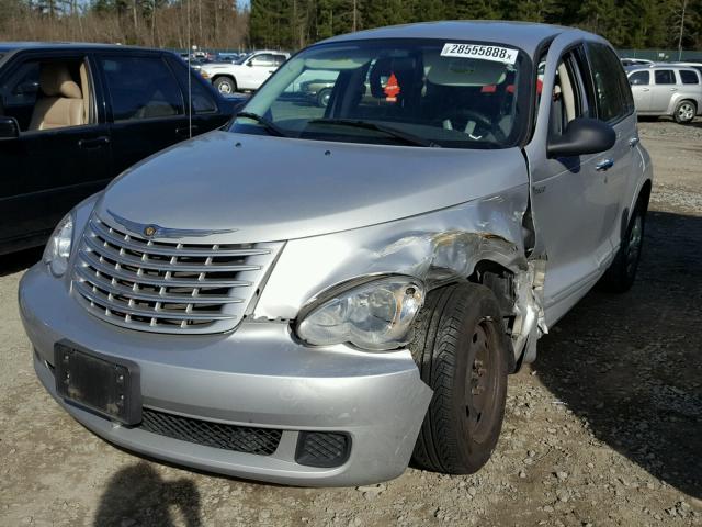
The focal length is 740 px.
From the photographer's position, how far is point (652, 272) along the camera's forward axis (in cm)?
613

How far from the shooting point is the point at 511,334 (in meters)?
3.39

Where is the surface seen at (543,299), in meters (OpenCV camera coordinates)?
(0.94, 0.17, 3.65)

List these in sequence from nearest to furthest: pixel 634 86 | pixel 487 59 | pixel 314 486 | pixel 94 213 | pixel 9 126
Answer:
pixel 314 486, pixel 94 213, pixel 487 59, pixel 9 126, pixel 634 86

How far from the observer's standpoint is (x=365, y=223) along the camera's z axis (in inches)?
103

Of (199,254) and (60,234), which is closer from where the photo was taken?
(199,254)

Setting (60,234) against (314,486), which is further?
(60,234)

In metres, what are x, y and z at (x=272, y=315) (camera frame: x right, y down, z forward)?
(-0.26, 0.17, 2.47)

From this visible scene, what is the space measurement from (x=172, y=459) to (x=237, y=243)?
77 centimetres

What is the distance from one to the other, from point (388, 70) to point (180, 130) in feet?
10.3

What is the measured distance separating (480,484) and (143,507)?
51.2 inches

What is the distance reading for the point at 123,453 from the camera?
3.13m

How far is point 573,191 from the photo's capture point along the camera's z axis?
383cm

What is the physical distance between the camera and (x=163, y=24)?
1586 cm

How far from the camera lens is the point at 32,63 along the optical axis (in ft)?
18.9

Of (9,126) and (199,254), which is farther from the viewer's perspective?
(9,126)

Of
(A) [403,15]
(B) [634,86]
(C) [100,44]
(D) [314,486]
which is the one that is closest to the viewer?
(D) [314,486]

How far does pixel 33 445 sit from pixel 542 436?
7.32ft

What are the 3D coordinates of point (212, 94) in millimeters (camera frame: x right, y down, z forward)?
(-1306, -1585, 7000)

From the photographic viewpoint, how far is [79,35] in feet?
164

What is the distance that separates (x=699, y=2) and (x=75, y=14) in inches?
2179

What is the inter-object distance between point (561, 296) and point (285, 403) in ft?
6.73

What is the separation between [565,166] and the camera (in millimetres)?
3719
